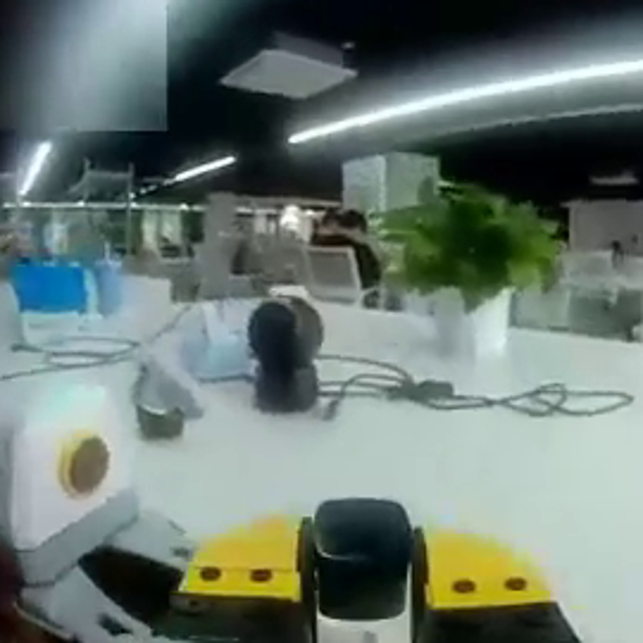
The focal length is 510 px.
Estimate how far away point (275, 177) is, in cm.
512.3
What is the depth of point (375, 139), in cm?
476.1
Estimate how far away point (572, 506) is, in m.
0.35
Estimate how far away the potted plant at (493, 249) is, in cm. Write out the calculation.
Real span ≈ 23.4 cm
Opposite edges: (428, 294), (538, 219)
Span in pixels = sqrt((538 - 428)^2 + (294 - 219)^2) = 133 px
Distance = focal length * real span / span in pixels = 510 * 23.4 / 133 = 89.7 cm
